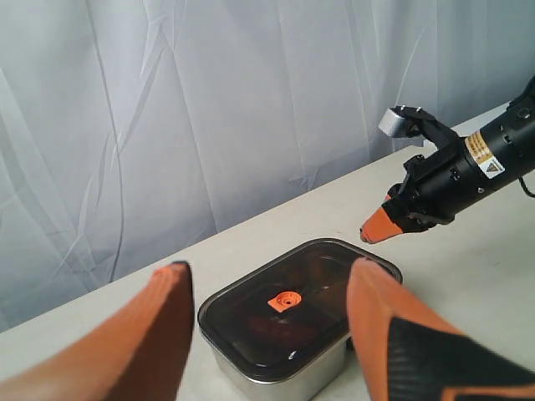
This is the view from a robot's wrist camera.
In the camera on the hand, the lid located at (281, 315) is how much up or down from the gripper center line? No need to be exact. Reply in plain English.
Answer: The end-effector-frame vertical offset from the gripper line to the lid located at (281, 315) comes out to 23 cm down.
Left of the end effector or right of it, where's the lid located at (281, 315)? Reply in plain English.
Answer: The lid located at (281, 315) lies to the gripper's right.
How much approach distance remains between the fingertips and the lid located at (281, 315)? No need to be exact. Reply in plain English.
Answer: The axial distance from the jaws to the lid located at (281, 315) is 28 cm.
